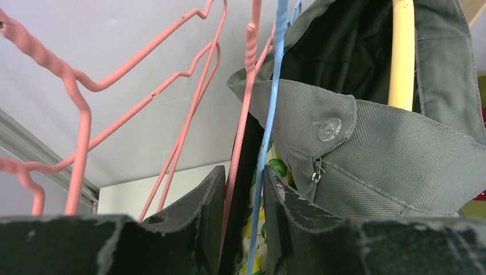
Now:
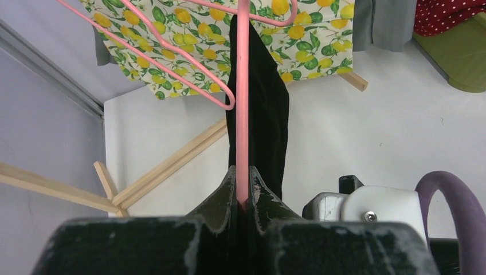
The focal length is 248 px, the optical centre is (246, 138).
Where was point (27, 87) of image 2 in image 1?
[18, 189]
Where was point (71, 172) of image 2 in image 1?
out of view
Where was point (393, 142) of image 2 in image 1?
out of view
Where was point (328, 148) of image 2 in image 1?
out of view
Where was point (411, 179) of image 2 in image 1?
out of view
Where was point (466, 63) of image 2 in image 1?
out of view
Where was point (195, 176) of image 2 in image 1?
out of view
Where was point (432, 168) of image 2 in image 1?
out of view
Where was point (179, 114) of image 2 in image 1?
hidden
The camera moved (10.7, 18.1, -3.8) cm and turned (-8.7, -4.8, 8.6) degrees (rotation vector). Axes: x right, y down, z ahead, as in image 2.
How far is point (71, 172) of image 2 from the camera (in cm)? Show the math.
Match in image 1: out of view, so can't triangulate
Estimated depth ≈ 52.5 cm
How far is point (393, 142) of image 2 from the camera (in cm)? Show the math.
Match in image 1: out of view, so can't triangulate
Estimated depth ≈ 50.4 cm
